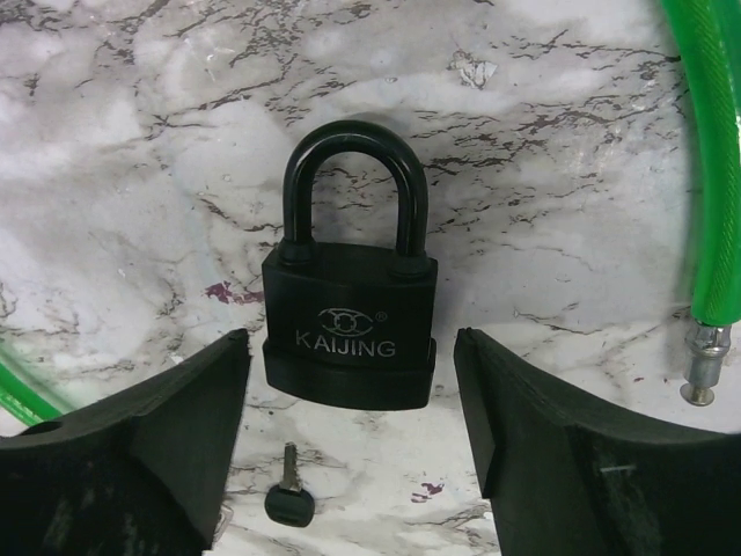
1. Left of the end effector or right of it, where's the small silver key @ (290,504)?
Left.
2. How far must the fingertips go to be at the padlock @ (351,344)?
11 mm.
3. Depth estimate for the small silver key @ (290,504), please.
234 mm.
